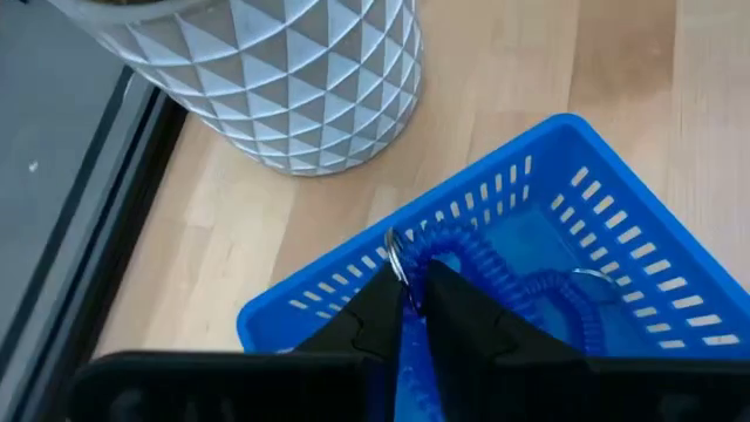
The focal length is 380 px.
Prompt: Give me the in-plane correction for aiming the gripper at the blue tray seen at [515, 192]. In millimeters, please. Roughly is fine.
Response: Move the gripper 51 millimeters to the right and 6 millimeters up.

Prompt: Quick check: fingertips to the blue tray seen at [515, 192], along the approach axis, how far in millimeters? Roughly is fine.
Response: Roughly 67 millimeters.

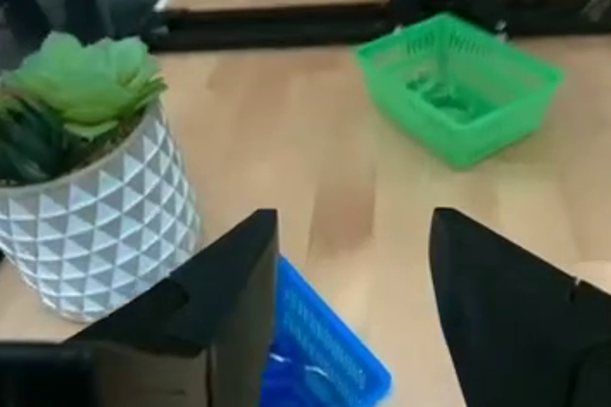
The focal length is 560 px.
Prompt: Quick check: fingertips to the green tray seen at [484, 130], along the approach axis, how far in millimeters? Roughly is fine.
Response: Roughly 306 millimeters.

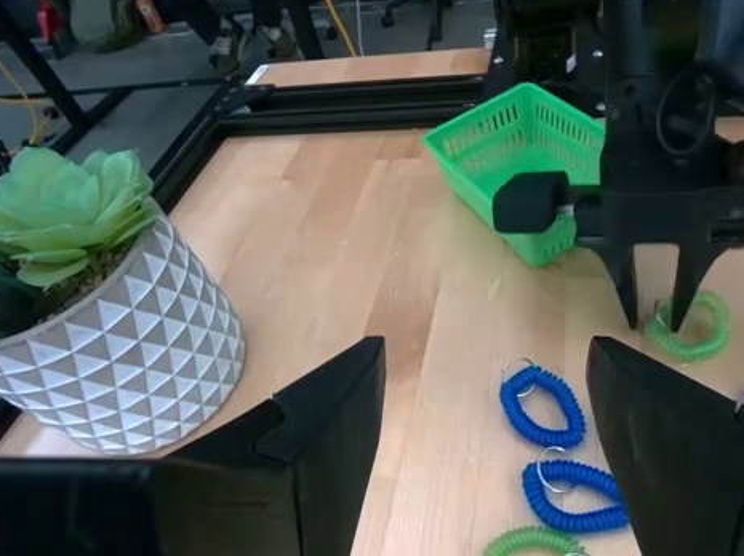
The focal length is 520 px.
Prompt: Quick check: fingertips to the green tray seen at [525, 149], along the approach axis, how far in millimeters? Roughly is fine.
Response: Roughly 389 millimeters.

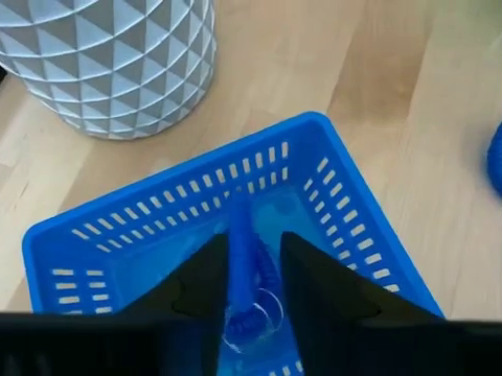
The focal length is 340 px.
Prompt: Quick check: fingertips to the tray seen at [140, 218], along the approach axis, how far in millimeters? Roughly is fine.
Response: Roughly 64 millimeters.

